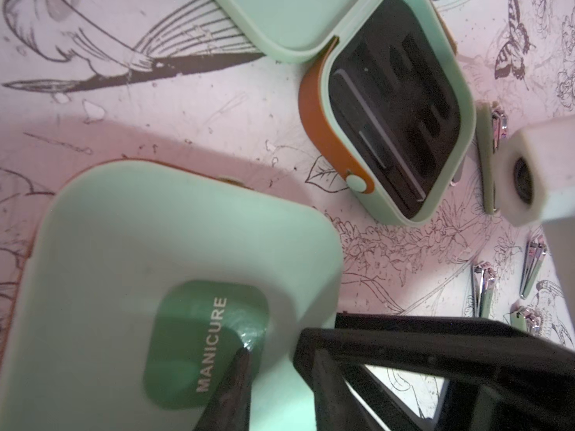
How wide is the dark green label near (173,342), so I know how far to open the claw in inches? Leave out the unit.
1.5
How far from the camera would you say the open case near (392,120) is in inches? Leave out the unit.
5.9
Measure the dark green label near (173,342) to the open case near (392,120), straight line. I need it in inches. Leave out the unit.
5.8
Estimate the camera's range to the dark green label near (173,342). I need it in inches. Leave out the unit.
3.3
